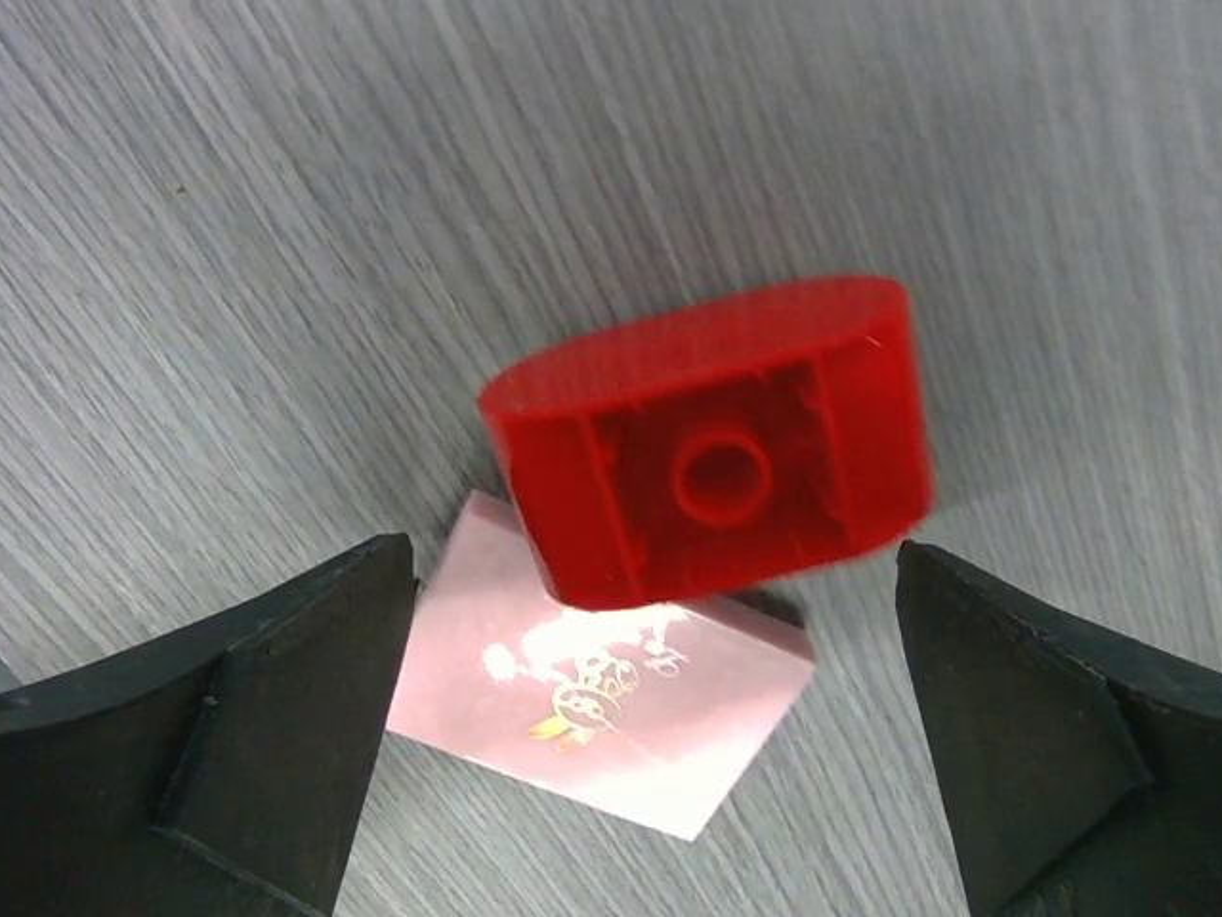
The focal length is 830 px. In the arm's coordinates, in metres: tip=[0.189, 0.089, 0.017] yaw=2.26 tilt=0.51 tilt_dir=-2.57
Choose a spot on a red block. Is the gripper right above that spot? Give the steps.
Red block: pixel (709, 430)
Where the gripper would land: (649, 536)
Error right in the picture ≈ 0.006 m
Error up in the picture ≈ 0.035 m
Picture right, in the arm's axes = (cos(yaw), sin(yaw)) = (cos(2.26), sin(2.26)) = (-0.636, 0.772)
Picture up, in the arm's axes = (-sin(yaw), cos(yaw)) = (-0.772, -0.636)
Move = error right × picture right + error up × picture up = 0.006 × (-0.636, 0.772) + 0.035 × (-0.772, -0.636) = (-0.031, -0.018) m
Goal = tip + move = (0.189, 0.089) + (-0.031, -0.018) = (0.158, 0.071) m
Distance to move = √((-0.031)² + (-0.018)²) = 0.036 m
Lined up (within 0.02 m)? 0.036 ≥ 0.02, so no
